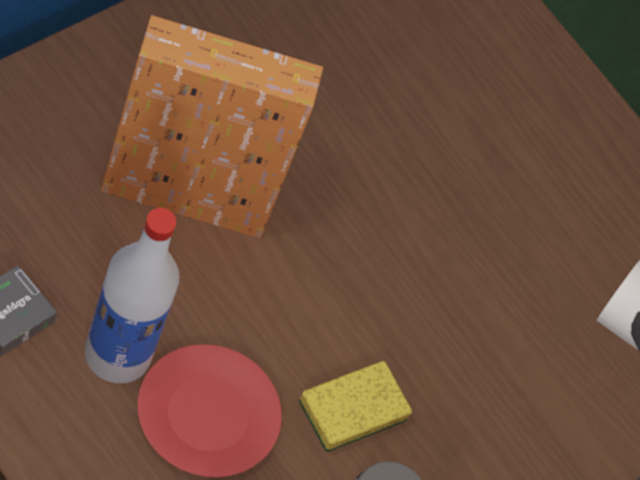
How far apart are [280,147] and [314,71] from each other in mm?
104

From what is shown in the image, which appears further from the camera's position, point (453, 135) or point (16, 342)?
point (453, 135)

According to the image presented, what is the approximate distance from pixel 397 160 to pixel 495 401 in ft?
1.085

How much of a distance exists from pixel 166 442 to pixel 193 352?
117 millimetres

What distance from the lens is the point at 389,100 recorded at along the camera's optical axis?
10.062 feet

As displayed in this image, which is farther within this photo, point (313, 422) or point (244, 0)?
point (244, 0)

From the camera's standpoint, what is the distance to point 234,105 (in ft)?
8.901

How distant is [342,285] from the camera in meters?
2.924

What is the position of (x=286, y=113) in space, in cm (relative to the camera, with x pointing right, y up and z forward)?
(-3.6, 13.6, 270.6)

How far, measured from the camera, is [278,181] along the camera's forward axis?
2821 millimetres

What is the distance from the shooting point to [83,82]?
9.788ft

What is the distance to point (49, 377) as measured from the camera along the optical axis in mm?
2784

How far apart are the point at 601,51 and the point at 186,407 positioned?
159.0cm

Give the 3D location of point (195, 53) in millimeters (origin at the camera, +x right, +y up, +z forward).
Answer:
(-133, 200, 2686)

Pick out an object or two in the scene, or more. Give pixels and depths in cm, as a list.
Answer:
- sponge (355,406): 282.2 cm
- plate (209,410): 280.2 cm

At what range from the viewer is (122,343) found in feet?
8.913

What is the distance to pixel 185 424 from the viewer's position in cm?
278.7

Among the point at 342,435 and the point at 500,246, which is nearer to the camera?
the point at 342,435
